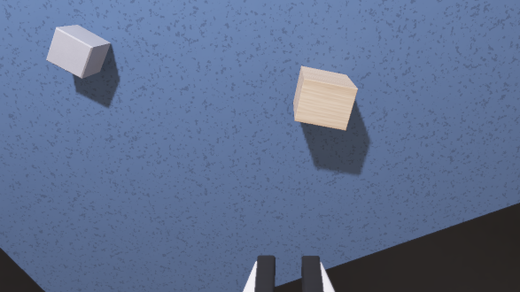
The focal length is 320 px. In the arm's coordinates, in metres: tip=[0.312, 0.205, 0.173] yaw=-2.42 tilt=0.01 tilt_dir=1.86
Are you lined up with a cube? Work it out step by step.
Cube: pixel (77, 50)
Spot straight below the gripper: (287, 120)
Error right in the image ≈ -0.149 m
Error up in the image ≈ 0.062 m
Image right, in the arm's axes = (cos(yaw), sin(yaw)) = (cos(-2.42), sin(-2.42)) = (-0.751, -0.661)
Image up, in the arm's axes = (-sin(yaw), cos(yaw)) = (0.661, -0.751)
Move = error right × image right + error up × image up = -0.149 × (-0.751, -0.661) + 0.062 × (0.661, -0.751) = (0.153, 0.052) m
New position = tip + move = (0.312, 0.205) + (0.153, 0.052) = (0.465, 0.257) m
Length of the move = √(0.153² + 0.052²) = 0.162 m
Lined up (within 0.02 m)? 0.162 ≥ 0.02, so no
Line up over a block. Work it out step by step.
Block: pixel (323, 98)
Spot straight below the gripper: (287, 120)
Error right in the image ≈ 0.025 m
Error up in the image ≈ 0.033 m
Image right, in the arm's axes = (cos(yaw), sin(yaw)) = (cos(-2.42), sin(-2.42)) = (-0.751, -0.661)
Image up, in the arm's axes = (-sin(yaw), cos(yaw)) = (0.661, -0.751)
Move = error right × image right + error up × image up = 0.025 × (-0.751, -0.661) + 0.033 × (0.661, -0.751) = (0.003, -0.041) m
New position = tip + move = (0.312, 0.205) + (0.003, -0.041) = (0.315, 0.164) m
Length of the move = √(0.003² + (-0.041)²) = 0.041 m
Lined up before the move (within 0.02 m)? 0.041 ≥ 0.02, so no
